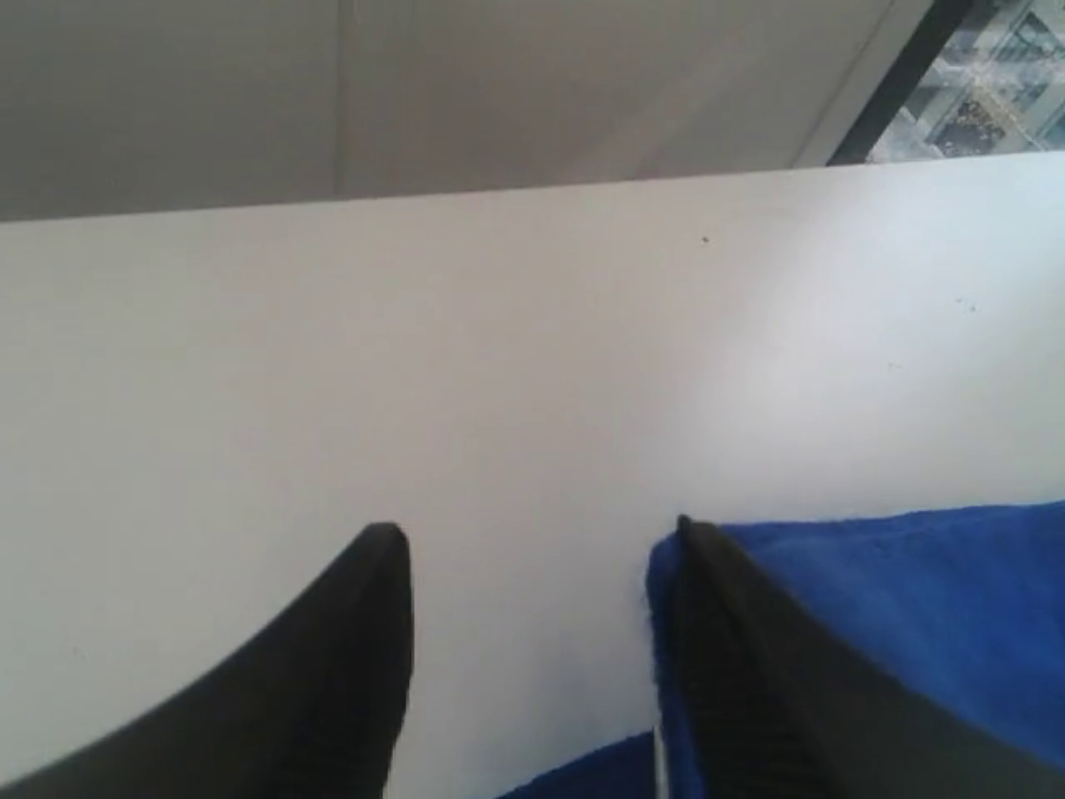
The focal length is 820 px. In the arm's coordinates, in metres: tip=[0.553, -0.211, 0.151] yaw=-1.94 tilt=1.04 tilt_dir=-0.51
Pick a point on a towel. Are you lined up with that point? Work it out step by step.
Towel: pixel (899, 601)
Spot straight below the gripper: (418, 779)
Gap right in the image ~ 0.155 m
Gap up in the image ~ 0.059 m
Image right, in the arm's axes = (cos(yaw), sin(yaw)) = (cos(-1.94), sin(-1.94)) = (-0.361, -0.933)
Image up, in the arm's axes = (-sin(yaw), cos(yaw)) = (0.933, -0.361)
Move = gap right * image right + gap up * image up = 0.155 * (-0.361, -0.933) + 0.059 * (0.933, -0.361) = (-0.001, -0.166) m
Goal = tip + move = (0.553, -0.211) + (-0.001, -0.166) = (0.552, -0.377) m
Length of the move = sqrt((-0.001)**2 + (-0.166)**2) = 0.166 m
Lined up (within 0.02 m)? 0.166 >= 0.02, so no
